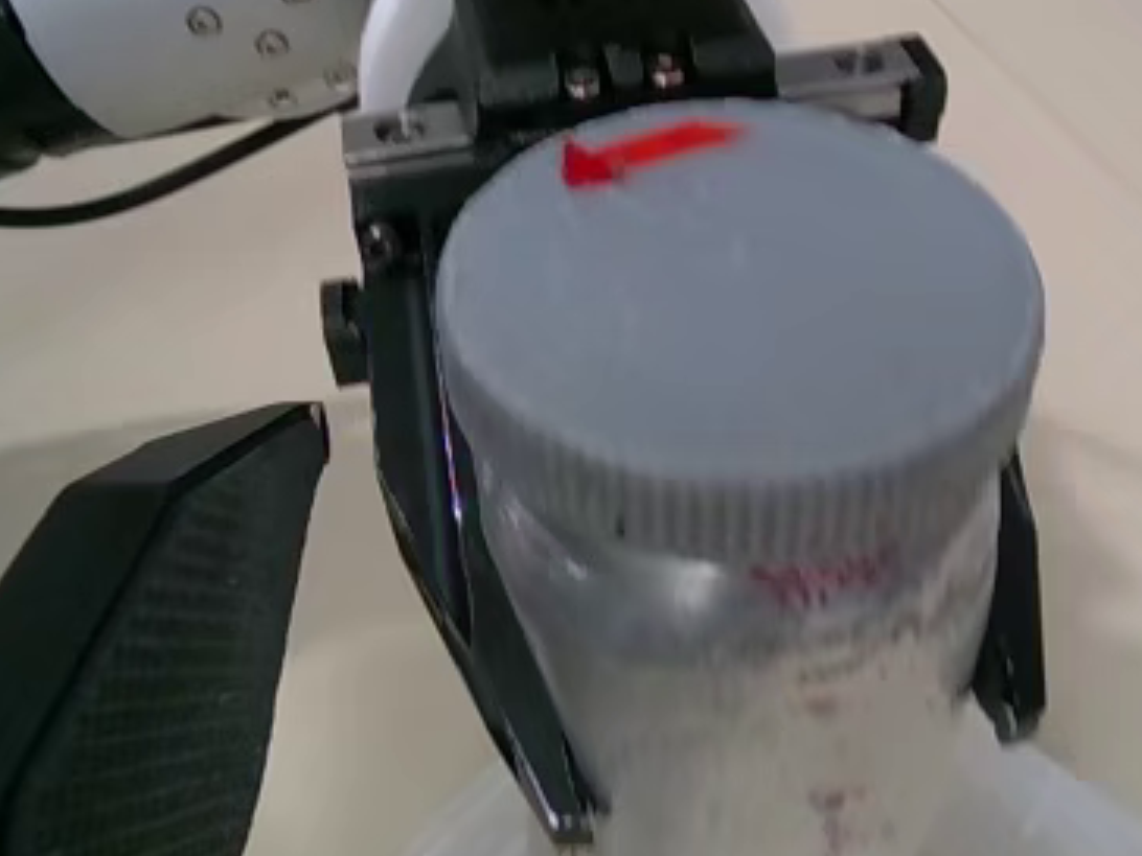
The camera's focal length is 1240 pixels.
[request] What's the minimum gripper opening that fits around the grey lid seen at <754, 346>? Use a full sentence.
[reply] The real width of the grey lid seen at <754, 346> is roughly 1.8 inches.
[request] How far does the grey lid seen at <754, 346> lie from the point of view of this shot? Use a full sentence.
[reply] From the lens, the grey lid seen at <754, 346> is about 3.6 inches away.
